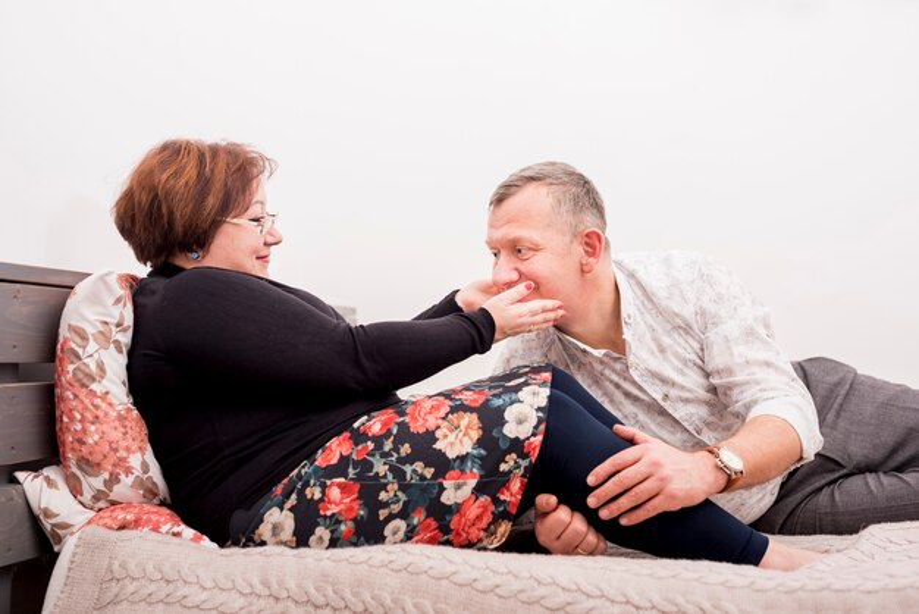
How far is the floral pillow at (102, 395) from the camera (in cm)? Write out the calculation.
Opposite edges: (87, 277), (118, 503)
True size ≈ 36.4 cm
Apparent size = √((118 - 87)² + (503 - 277)²) = 228 px
Focal length ≈ 740 px
Depth = focal length · true size / apparent size = 740 · 36.4 / 228 = 118.1 cm
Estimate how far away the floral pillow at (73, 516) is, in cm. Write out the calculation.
Opposite edges: (14, 473), (214, 546)
True size ≈ 32.7 cm
Apparent size = √((214 - 14)² + (546 - 473)²) = 213 px
Depth = focal length · true size / apparent size = 740 · 32.7 / 213 = 113.6 cm
